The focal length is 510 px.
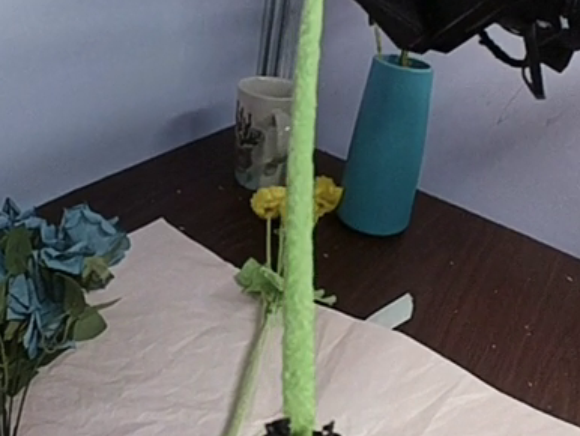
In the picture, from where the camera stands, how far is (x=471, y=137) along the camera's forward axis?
0.734 metres

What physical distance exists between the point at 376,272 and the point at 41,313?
13.97 inches

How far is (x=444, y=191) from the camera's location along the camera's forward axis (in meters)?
0.793

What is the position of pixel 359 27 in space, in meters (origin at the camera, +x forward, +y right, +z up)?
(0.773, 0.113, 0.307)

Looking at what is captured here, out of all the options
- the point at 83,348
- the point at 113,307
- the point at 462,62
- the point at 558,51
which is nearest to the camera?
the point at 558,51

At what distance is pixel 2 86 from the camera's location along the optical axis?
0.486 meters

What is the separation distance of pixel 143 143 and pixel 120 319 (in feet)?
1.119

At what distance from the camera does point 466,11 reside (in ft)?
0.784

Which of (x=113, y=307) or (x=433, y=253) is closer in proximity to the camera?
(x=113, y=307)

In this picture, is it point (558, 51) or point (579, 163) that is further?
point (579, 163)

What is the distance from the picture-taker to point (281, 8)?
2.678ft

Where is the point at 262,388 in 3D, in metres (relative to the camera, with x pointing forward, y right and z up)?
(0.402, -0.023, -0.141)

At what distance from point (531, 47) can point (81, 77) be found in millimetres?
511

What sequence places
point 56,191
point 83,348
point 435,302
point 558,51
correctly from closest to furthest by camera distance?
point 558,51 → point 83,348 → point 435,302 → point 56,191

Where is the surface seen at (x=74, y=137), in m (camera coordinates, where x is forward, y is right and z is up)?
(0.600, -0.276, 0.101)

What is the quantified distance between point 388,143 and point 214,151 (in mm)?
317

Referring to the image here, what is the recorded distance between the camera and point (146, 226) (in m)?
0.576

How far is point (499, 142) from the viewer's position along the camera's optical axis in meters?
0.708

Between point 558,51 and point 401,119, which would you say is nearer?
point 558,51

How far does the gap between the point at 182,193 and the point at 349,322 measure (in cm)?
30.8

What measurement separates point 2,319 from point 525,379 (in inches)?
18.65

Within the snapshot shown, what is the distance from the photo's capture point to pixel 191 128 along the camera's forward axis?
791mm

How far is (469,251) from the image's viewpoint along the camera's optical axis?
625 mm
